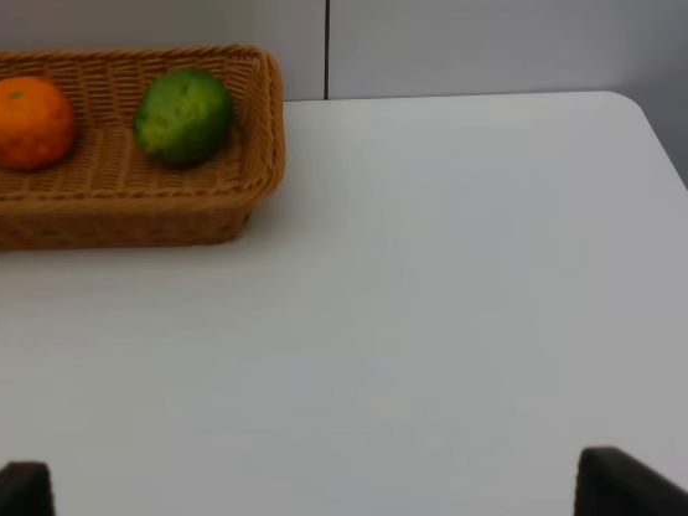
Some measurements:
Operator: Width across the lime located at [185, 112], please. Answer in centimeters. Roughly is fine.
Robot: It's about 7 centimeters across.
